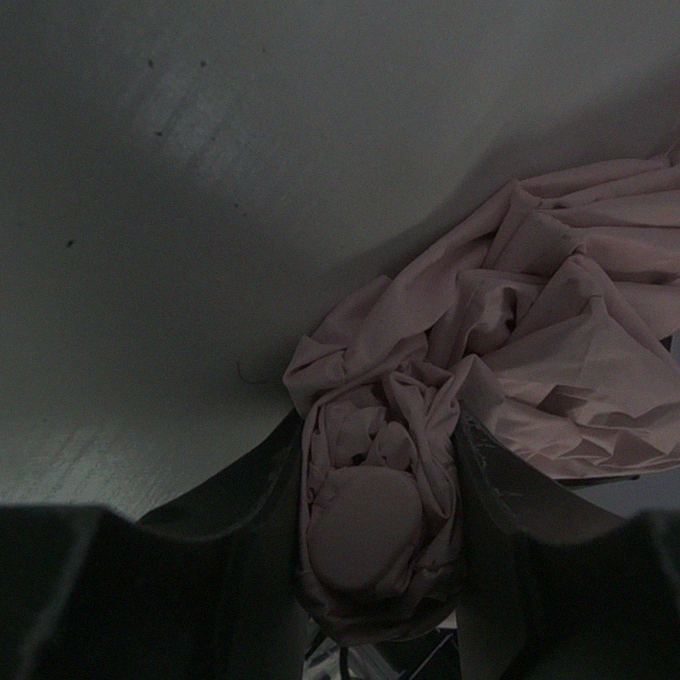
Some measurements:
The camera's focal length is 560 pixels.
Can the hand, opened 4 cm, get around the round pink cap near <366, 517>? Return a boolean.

true

